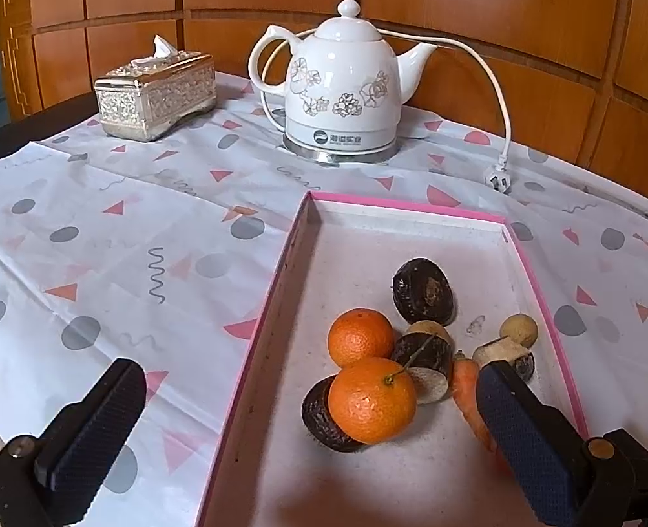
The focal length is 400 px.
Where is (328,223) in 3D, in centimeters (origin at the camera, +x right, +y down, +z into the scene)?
(0.4, -3.6, 35.9)

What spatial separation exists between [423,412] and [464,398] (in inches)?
0.98

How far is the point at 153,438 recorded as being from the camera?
0.189 m

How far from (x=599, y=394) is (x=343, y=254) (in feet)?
0.759

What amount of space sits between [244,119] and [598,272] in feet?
1.713

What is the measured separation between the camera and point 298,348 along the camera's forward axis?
0.247 metres

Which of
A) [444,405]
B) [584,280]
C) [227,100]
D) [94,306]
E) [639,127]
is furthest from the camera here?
[227,100]

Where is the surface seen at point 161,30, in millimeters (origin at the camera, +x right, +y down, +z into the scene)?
(-341, -489, 682)

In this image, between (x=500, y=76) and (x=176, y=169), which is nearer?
(x=176, y=169)

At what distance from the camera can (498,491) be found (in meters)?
0.174

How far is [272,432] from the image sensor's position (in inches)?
7.82

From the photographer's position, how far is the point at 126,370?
9.3cm

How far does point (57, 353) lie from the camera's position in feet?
0.727

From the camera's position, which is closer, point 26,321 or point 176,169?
point 26,321

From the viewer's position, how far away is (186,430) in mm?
196

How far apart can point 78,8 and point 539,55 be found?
3.551ft

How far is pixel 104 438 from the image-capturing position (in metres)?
0.077

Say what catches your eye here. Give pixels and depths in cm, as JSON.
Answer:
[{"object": "pink-rimmed shallow tray", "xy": [287, 271], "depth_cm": 28.8}, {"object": "white floral electric kettle", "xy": [343, 84], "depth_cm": 41.5}, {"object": "small carrot", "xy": [467, 390], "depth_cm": 21.0}, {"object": "silver tissue box", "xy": [156, 96], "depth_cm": 48.5}]
